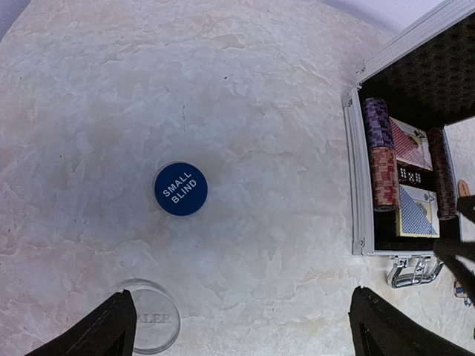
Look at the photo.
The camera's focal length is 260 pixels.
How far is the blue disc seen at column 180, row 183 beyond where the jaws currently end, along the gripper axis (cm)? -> 14.6 cm from the fingertips.
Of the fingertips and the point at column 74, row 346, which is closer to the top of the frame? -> The fingertips are nearer the top of the frame than the point at column 74, row 346.
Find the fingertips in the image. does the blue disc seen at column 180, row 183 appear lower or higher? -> In the image, the blue disc seen at column 180, row 183 appears higher than the fingertips.
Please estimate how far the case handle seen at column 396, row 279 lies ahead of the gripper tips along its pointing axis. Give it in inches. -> About 4.4 in along the axis.
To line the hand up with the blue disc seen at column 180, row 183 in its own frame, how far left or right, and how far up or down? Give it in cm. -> Aligning the claw with the blue disc seen at column 180, row 183 in the gripper's own frame takes 5.3 cm to the left and 2.0 cm down.
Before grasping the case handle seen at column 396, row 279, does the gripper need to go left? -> no
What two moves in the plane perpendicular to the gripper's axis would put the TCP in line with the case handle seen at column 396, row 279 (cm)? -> Move the gripper 18.6 cm to the right and 13.2 cm down.
